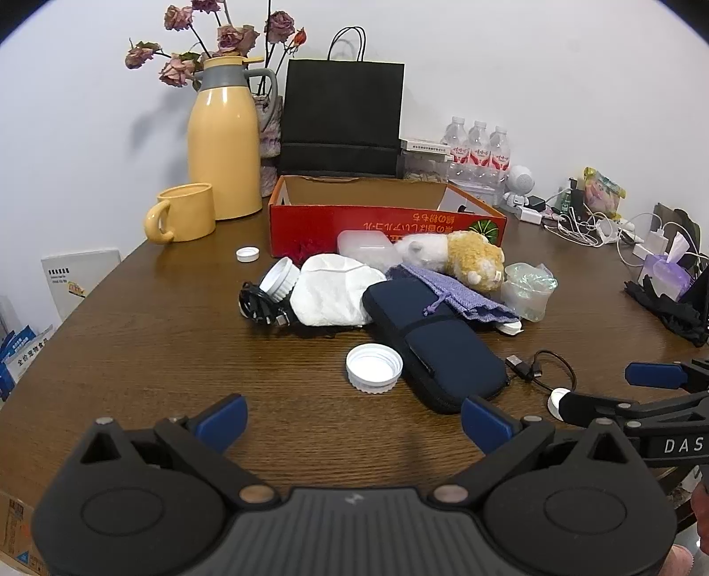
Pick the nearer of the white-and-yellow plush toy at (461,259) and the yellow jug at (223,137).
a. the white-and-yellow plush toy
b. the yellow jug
a. the white-and-yellow plush toy

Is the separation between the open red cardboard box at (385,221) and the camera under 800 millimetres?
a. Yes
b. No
a. Yes

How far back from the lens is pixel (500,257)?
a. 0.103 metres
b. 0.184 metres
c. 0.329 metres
c. 0.329 metres

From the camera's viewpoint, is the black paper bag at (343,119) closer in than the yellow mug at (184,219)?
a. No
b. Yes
a. No

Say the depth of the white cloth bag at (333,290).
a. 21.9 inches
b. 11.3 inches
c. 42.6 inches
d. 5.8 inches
b. 11.3 inches

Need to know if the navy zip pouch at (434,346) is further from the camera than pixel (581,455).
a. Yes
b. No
a. Yes

